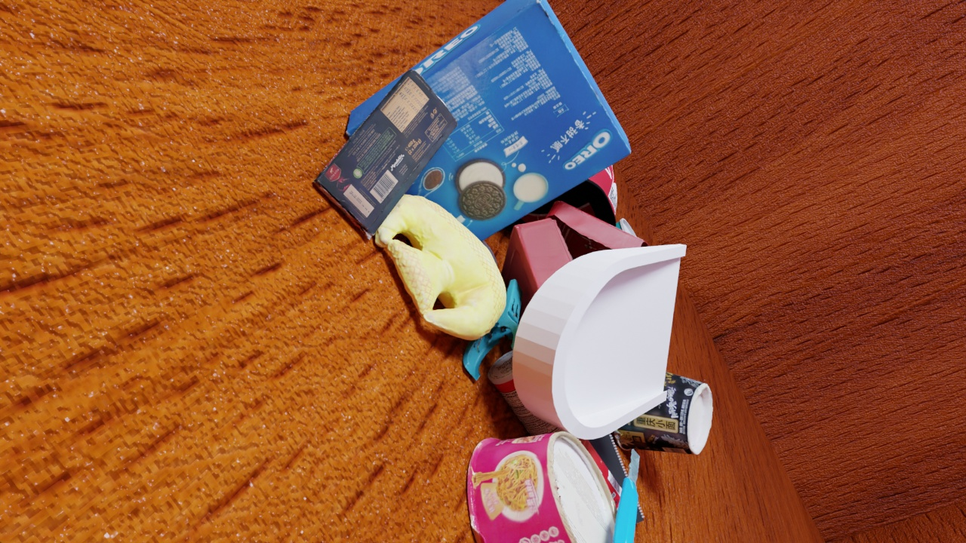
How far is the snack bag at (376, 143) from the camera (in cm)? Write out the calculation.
Opposite edges: (435, 94), (341, 209)
Real size parallel to the image plane ≈ 14.0 cm
Apparent size = √((435 - 341)² + (209 - 94)²) = 149 px
Focal length ≈ 690 px
Depth = focal length · real size / apparent size = 690 · 14.0 / 149 = 64.8 cm
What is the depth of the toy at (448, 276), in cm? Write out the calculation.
Opposite edges: (401, 197), (486, 334)
Real size parallel to the image plane ≈ 16.5 cm
Apparent size = √((486 - 401)² + (334 - 197)²) = 161 px
Depth = focal length · real size / apparent size = 690 · 16.5 / 161 = 70.7 cm
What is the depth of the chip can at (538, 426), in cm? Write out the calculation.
Opposite edges: (494, 362), (616, 502)
Real size parallel to the image plane ≈ 20.6 cm
Apparent size = √((616 - 494)² + (502 - 362)²) = 186 px
Depth = focal length · real size / apparent size = 690 · 20.6 / 186 = 76.4 cm
